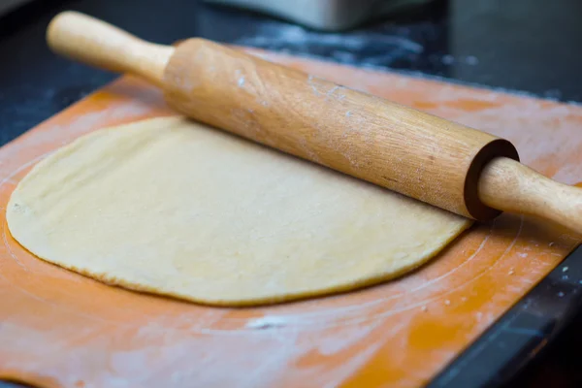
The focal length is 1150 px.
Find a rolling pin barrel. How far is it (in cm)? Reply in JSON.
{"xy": [335, 126], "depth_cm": 67.2}
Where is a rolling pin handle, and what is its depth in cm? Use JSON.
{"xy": [107, 47], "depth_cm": 79.0}
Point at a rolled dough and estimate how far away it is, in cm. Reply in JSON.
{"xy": [216, 218], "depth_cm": 64.9}
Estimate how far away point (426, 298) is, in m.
0.598
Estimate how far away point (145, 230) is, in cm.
64.2
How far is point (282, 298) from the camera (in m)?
0.594
